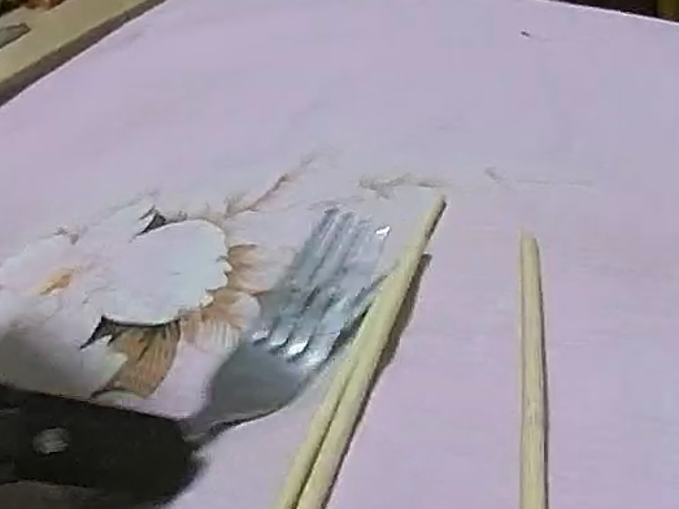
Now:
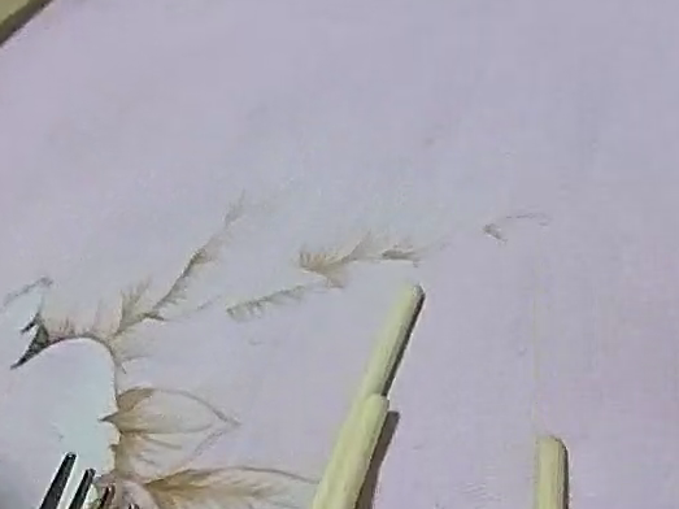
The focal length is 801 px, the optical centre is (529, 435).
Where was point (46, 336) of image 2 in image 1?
[162, 220]
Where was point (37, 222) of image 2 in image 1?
[135, 165]
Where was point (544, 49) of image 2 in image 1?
[520, 84]
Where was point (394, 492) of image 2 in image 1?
[438, 289]
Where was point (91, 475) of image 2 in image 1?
[207, 290]
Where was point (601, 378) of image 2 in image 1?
[568, 239]
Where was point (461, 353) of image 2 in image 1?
[477, 228]
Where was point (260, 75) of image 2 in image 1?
[310, 89]
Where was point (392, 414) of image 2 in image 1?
[433, 255]
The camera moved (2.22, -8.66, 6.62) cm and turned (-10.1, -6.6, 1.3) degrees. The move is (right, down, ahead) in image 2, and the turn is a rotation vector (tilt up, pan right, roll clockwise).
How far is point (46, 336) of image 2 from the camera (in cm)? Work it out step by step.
Match in image 1: (162, 220)
Lens distortion: too large to triangulate
Depth ≈ 17.2 cm
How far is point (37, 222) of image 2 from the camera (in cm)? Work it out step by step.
Match in image 1: (135, 165)
Lens distortion: too large to triangulate
Depth ≈ 20.1 cm
